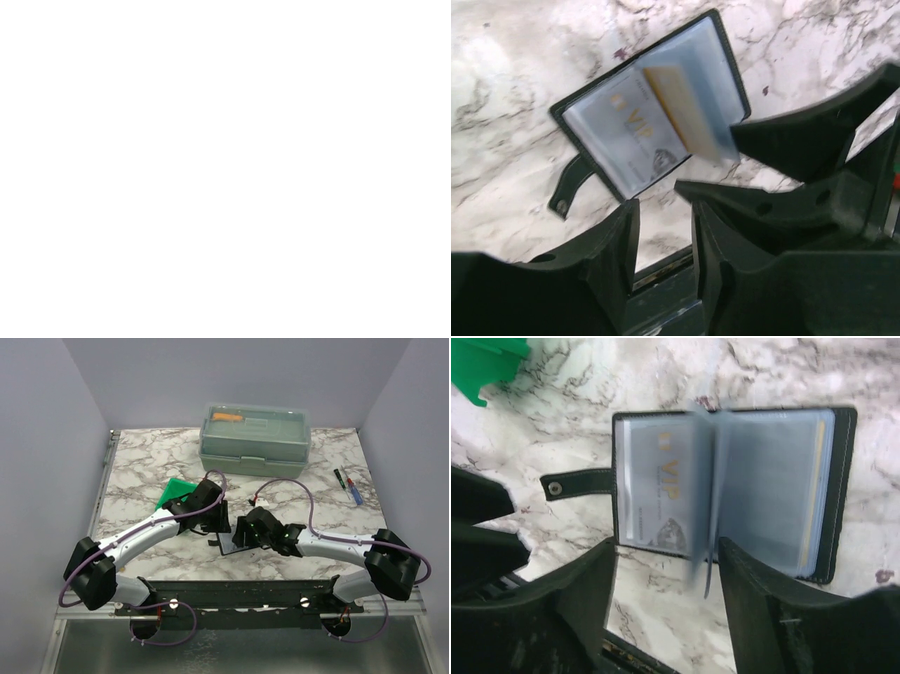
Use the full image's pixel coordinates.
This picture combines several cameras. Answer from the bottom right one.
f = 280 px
nearer the camera? the surface at column 775, row 636 or the silver VIP credit card at column 662, row 495
A) the silver VIP credit card at column 662, row 495 B) the surface at column 775, row 636
B)
Which of the card holder at column 788, row 443 and the surface at column 782, row 586 is at the front, depth-wise?
A) the surface at column 782, row 586 B) the card holder at column 788, row 443
A)
Which has the larger distance to the camera, the surface at column 758, row 474 or the surface at column 595, row 406?
A) the surface at column 595, row 406 B) the surface at column 758, row 474
A)
Estimate depth: the surface at column 721, row 527.
A) 45 centimeters B) 18 centimeters C) 28 centimeters
B)
In this picture, how far from the camera is the surface at column 792, row 468?
A) 65 centimeters B) 25 centimeters C) 16 centimeters D) 40 centimeters
C)
How far is the surface at column 779, row 373 from where the picture was taken?
A) 35 centimeters B) 16 centimeters
B)
How far is it from the silver VIP credit card at column 662, row 495 over to the surface at column 775, row 636?
A) 14 centimeters B) 8 centimeters C) 4 centimeters
A)
